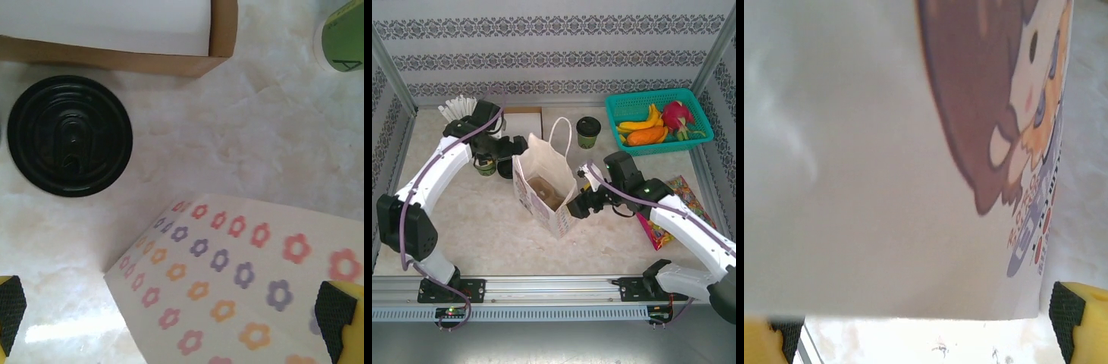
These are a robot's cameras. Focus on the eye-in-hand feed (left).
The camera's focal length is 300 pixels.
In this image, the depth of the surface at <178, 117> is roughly 28.7 cm.
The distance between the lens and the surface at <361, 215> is 38.8 cm.
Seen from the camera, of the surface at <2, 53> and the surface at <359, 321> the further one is the surface at <2, 53>.
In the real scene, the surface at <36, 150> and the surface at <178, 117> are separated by 13.0 cm, point to point.
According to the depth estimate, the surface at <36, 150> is 22.4 cm from the camera.
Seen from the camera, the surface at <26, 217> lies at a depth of 24.2 cm.
